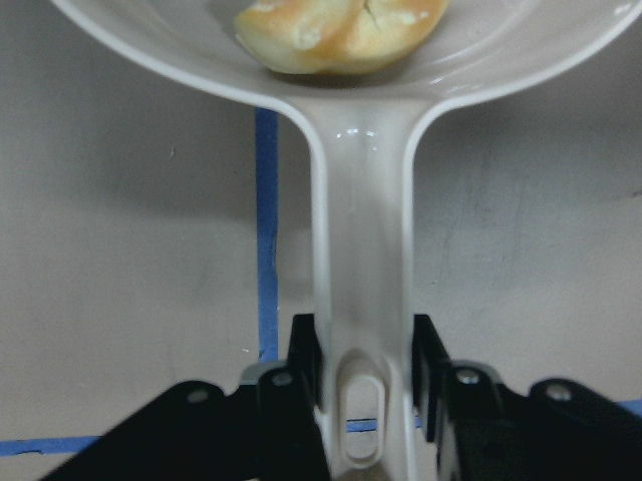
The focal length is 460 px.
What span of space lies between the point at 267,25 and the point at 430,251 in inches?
5.34

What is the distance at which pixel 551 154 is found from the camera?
231mm

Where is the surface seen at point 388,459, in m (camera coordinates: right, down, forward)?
(0.020, 0.070, 0.147)

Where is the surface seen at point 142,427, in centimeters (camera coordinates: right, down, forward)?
(-3.6, 3.7, 9.0)

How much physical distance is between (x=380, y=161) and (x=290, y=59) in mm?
48

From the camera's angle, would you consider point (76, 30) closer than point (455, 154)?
Yes

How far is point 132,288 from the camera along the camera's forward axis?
8.76 inches

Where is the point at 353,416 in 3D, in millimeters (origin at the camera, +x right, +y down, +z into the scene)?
(10, 66, 172)

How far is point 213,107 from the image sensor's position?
206 millimetres

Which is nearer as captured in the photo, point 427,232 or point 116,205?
point 116,205

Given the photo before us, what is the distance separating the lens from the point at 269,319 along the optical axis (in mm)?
236

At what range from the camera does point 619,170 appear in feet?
0.782

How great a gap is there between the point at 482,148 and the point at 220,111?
0.125 meters

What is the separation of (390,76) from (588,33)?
0.209ft

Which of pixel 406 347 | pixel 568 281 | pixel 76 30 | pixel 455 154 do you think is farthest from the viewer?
pixel 568 281

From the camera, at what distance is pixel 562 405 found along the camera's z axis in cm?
9.6

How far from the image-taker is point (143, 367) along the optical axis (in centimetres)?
23.3

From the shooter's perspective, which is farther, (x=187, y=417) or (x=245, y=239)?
(x=245, y=239)

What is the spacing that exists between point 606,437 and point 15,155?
0.757 feet

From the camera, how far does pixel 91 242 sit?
8.43 inches

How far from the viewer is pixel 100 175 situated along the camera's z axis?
207mm

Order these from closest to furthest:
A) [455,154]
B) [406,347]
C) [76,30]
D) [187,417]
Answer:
[187,417] < [406,347] < [76,30] < [455,154]
